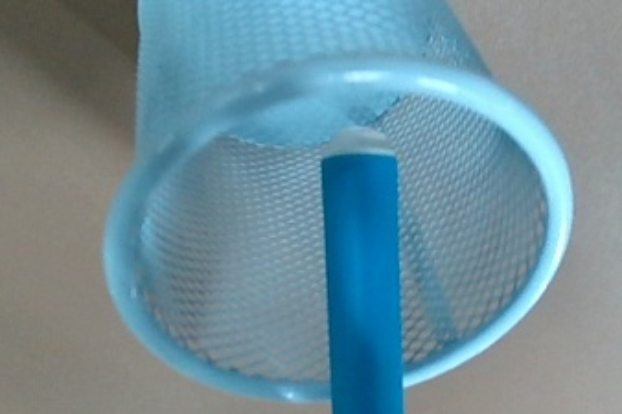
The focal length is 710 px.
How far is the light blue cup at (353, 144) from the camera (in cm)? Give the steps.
Actual size ≈ 7.6 cm
Opposite edges: (137, 114), (567, 175)
Size in the image = sqrt((567 - 137)^2 + (175 - 114)^2) = 434 px
Depth = focal length * actual size / size in the image = 710 * 7.6 / 434 = 12.4 cm
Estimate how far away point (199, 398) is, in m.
0.321
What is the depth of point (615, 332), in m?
0.357
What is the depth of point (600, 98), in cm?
24.2
